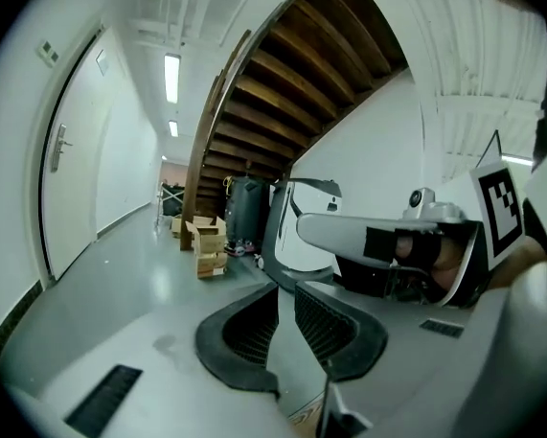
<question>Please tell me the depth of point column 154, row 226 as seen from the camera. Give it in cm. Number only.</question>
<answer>227.1</answer>
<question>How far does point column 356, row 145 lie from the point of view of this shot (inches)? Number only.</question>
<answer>54.1</answer>
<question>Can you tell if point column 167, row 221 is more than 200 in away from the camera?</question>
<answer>No.</answer>
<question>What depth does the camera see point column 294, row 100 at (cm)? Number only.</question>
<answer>128.3</answer>
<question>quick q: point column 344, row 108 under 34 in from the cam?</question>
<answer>No.</answer>
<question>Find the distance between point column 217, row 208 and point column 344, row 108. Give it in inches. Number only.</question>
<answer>108.1</answer>
